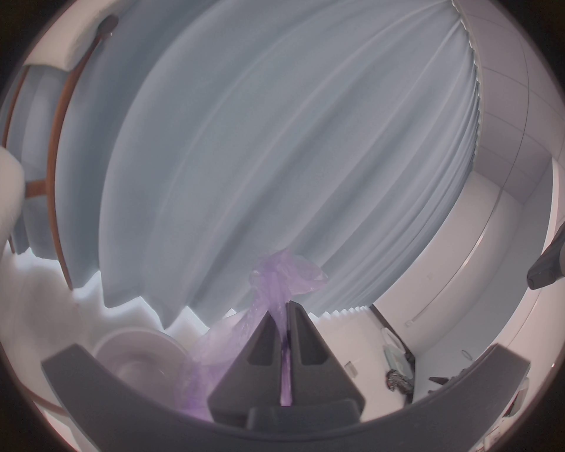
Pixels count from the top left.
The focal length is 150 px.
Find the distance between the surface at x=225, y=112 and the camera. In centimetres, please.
23 centimetres
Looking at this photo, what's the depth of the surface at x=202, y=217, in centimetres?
27 centimetres
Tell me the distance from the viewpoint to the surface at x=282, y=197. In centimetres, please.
36 centimetres
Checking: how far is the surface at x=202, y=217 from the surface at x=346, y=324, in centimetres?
151 centimetres
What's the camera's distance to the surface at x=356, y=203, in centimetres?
45 centimetres
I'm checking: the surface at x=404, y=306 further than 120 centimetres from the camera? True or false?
True
